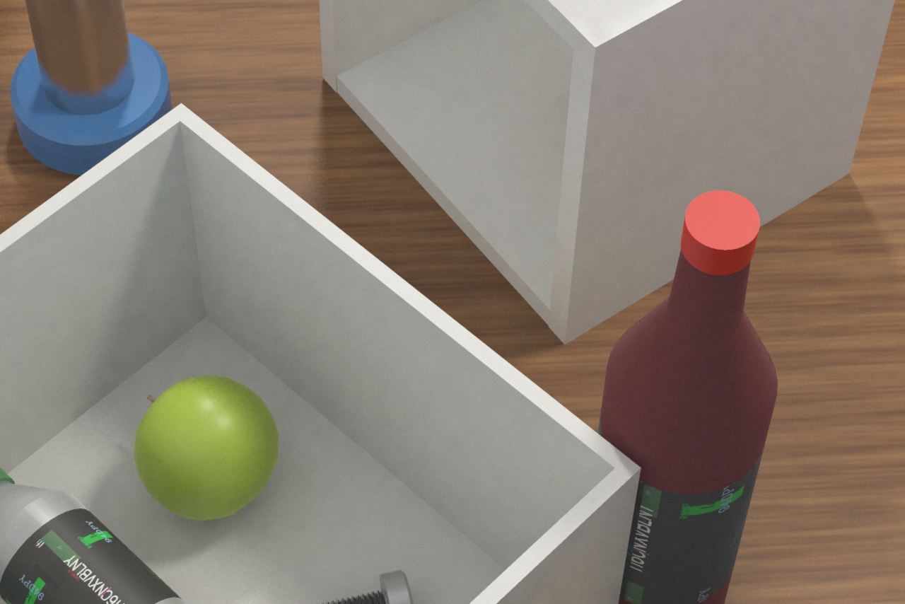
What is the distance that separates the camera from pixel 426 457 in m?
1.090

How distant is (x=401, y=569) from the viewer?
1104 millimetres

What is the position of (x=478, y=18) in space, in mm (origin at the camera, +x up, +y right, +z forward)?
(172, 16, 1312)

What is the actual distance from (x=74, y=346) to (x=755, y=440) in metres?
0.367

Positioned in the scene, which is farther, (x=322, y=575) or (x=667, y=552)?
(x=322, y=575)

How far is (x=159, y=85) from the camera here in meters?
1.250

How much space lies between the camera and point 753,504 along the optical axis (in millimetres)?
1134

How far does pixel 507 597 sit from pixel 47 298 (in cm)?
29.7

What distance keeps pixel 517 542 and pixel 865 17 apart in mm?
334

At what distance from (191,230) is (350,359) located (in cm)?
11.6

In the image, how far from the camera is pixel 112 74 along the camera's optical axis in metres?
1.218

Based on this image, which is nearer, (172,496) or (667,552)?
(667,552)

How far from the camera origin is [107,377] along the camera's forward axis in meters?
1.152

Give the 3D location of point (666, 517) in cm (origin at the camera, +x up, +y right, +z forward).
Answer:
(-9.8, 9.7, 98.1)

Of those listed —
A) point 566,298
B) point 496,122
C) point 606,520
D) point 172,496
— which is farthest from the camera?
point 496,122

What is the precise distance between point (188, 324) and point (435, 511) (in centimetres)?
17.7

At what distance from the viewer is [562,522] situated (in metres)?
0.931

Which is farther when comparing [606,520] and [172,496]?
[172,496]

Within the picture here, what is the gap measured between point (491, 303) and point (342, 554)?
17.9 cm

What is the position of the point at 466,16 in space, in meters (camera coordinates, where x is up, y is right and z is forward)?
(0.174, 0.008, 1.312)

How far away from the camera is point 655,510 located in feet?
3.212

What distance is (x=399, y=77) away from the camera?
1283 millimetres

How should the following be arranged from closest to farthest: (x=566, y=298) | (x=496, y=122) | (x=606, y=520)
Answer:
(x=606, y=520) < (x=566, y=298) < (x=496, y=122)
